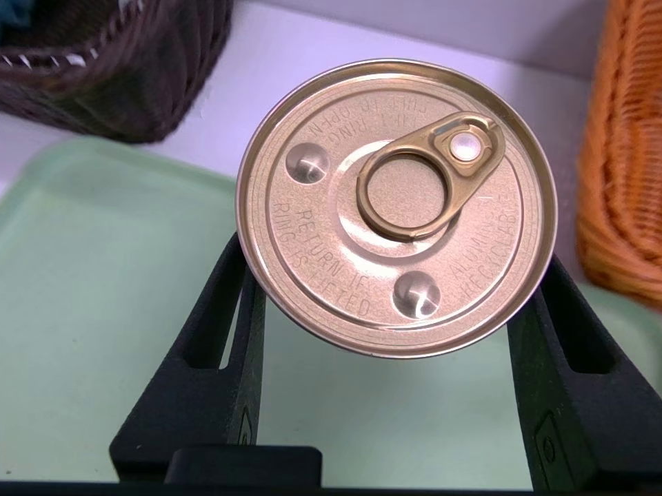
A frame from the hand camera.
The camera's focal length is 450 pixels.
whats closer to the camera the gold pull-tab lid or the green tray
Closer: the gold pull-tab lid
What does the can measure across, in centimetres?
7.1 centimeters or so.
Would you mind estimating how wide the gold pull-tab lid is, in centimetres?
Approximately 2.0 centimeters.
